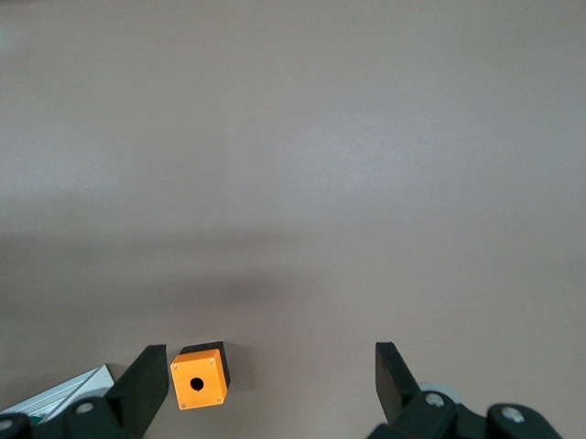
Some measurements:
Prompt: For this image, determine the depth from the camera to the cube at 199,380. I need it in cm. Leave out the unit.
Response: 56.7

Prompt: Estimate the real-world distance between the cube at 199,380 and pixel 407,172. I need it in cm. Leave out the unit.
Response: 47.9

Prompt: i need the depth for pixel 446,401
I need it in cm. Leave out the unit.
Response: 10.2

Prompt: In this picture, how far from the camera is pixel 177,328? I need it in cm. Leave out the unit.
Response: 61.1

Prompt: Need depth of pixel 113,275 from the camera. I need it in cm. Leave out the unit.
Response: 60.5

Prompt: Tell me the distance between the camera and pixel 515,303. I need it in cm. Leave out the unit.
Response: 59.9

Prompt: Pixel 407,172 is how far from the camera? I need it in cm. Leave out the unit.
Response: 58.2

